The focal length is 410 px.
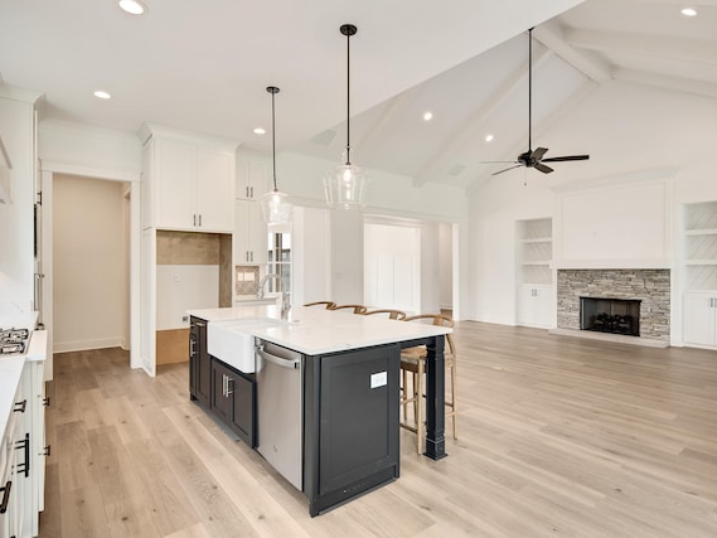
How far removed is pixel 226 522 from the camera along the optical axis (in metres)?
2.13

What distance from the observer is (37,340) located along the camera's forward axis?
7.43ft

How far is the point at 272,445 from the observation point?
2.57 meters

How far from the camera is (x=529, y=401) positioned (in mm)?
3930

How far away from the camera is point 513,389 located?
14.1ft

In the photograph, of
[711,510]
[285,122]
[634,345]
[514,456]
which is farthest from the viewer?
[634,345]

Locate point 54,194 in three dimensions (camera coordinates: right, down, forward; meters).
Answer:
(-4.32, -1.06, 5.98)

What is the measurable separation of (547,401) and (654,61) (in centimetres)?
531

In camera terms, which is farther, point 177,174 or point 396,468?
point 177,174

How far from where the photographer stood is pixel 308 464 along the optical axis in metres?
2.20

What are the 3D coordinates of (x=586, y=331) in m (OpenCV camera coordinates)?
(4.16, 1.15, 7.48)

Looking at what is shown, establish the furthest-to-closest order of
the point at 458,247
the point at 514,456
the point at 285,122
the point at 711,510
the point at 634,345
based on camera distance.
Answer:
the point at 458,247
the point at 634,345
the point at 285,122
the point at 514,456
the point at 711,510

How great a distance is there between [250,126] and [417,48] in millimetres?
2417

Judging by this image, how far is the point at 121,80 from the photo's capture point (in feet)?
12.2

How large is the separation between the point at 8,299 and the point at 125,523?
289cm

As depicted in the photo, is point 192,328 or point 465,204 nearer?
point 192,328

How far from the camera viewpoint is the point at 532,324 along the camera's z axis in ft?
28.5

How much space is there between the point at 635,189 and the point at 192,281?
7.15 m

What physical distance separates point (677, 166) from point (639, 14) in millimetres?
2819

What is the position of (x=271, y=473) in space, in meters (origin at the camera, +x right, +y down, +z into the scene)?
(-0.55, 1.29, 2.63)

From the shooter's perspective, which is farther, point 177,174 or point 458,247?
point 458,247

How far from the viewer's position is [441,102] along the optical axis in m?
6.67

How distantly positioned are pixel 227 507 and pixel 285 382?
0.71 m
